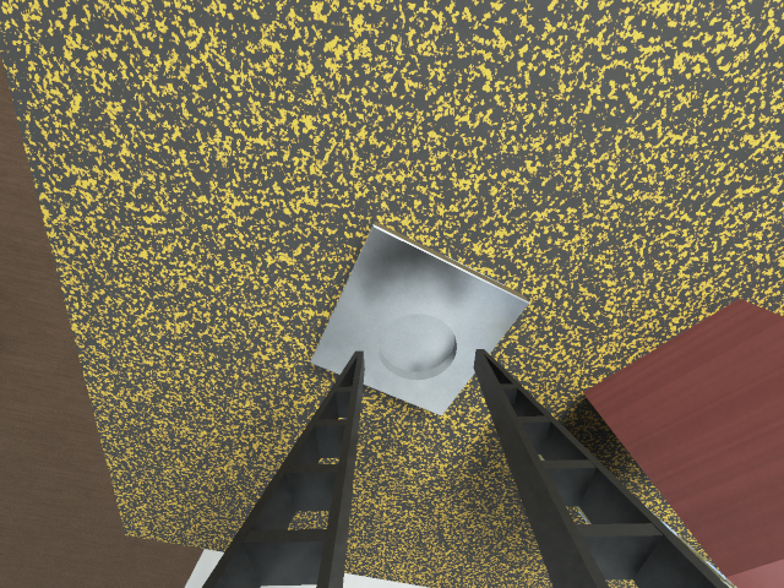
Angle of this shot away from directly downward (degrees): 24
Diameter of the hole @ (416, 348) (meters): 0.037
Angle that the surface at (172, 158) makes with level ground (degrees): 0
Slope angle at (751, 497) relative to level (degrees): 90
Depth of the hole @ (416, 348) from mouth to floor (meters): 0.006
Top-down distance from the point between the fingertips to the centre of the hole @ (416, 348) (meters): 0.014
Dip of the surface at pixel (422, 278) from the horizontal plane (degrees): 0
